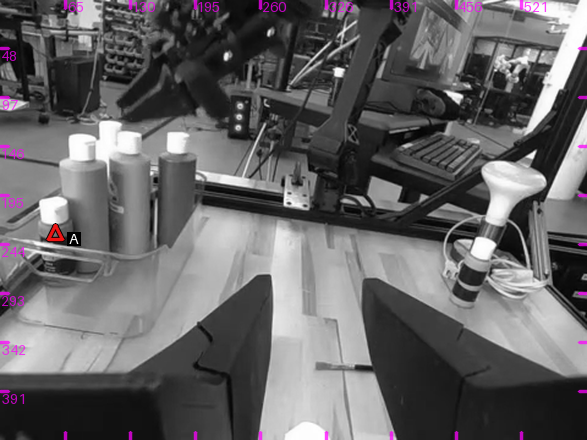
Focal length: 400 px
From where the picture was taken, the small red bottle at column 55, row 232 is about 43.2 cm away.
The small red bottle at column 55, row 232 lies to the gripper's left.
